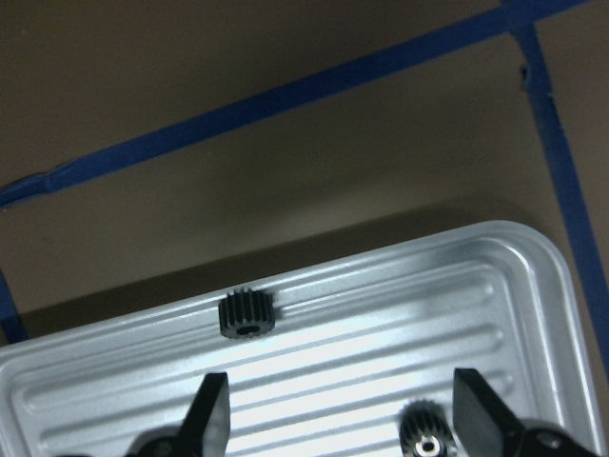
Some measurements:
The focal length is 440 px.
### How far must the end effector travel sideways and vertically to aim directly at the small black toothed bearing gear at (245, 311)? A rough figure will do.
Left by 4 cm; up by 3 cm

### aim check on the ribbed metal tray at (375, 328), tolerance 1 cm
No

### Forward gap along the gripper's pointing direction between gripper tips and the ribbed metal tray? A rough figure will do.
2 cm

